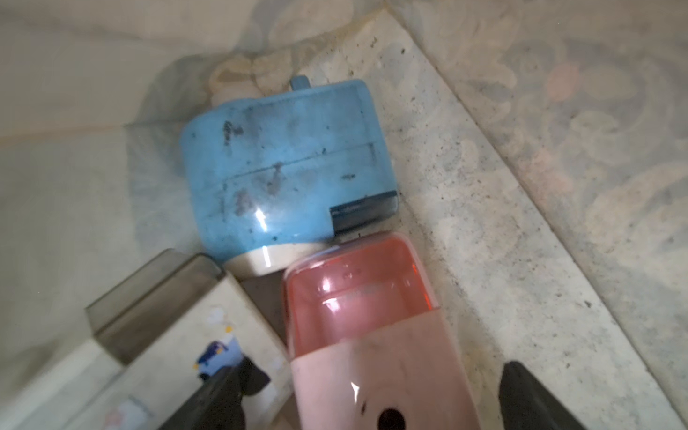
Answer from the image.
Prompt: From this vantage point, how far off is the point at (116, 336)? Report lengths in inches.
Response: Approx. 3.4 inches

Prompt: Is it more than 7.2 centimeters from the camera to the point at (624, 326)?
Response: Yes

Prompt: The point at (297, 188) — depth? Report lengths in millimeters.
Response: Approx. 122 millimeters

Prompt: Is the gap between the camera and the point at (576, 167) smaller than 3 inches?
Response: No

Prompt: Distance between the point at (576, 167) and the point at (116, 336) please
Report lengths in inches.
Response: Approx. 6.8 inches

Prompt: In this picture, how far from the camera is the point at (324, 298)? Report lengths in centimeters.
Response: Approx. 10.7 centimeters

